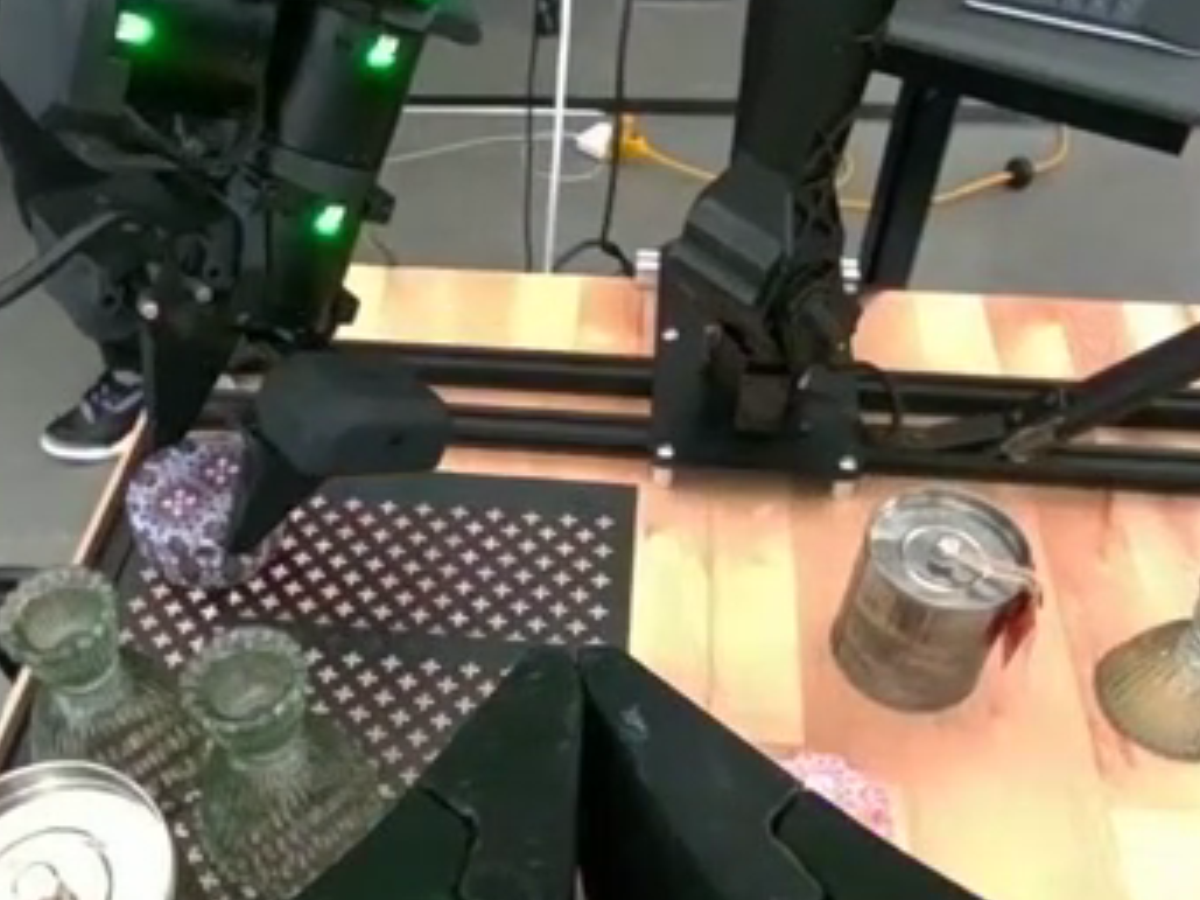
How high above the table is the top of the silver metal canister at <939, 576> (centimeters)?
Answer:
8.9
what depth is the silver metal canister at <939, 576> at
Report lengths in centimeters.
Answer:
52.6
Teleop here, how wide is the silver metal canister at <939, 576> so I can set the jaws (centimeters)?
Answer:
7.0
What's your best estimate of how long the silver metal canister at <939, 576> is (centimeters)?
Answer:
11.0
